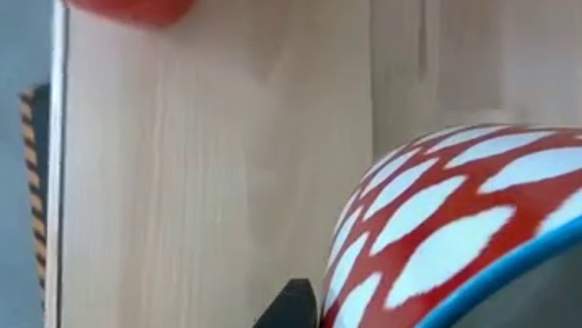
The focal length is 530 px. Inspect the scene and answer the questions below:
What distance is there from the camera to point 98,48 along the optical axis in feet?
1.119

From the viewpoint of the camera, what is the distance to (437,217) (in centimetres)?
8.0

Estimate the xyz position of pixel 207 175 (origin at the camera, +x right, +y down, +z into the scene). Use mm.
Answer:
(-48, 7, 308)

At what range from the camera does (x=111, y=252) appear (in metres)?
0.316

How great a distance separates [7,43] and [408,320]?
1647 millimetres

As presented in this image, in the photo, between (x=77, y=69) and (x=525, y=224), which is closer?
(x=525, y=224)

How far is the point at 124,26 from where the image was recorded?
338 mm

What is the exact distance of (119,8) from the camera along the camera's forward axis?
0.935ft

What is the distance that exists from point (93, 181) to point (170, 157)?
5.4cm

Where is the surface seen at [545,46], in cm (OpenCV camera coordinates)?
(14.9, -6.8, 31.7)

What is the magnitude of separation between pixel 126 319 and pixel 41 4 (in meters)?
1.385

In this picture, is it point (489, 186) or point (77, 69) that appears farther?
point (77, 69)

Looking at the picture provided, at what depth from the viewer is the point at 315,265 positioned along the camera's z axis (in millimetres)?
284

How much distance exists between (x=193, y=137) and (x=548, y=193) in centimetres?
26.5

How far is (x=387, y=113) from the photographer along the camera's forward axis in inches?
13.15

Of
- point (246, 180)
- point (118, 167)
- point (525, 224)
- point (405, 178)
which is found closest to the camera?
point (525, 224)

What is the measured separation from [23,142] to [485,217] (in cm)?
152.2

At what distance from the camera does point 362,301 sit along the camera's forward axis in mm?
76

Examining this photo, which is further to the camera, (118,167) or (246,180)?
(118,167)

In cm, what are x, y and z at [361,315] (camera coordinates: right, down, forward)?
(1.0, 2.1, 7.3)

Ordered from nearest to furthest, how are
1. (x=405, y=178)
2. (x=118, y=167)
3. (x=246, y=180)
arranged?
(x=405, y=178), (x=246, y=180), (x=118, y=167)

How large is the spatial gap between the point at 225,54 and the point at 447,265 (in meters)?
0.270

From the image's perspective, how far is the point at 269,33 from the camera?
31.3 centimetres
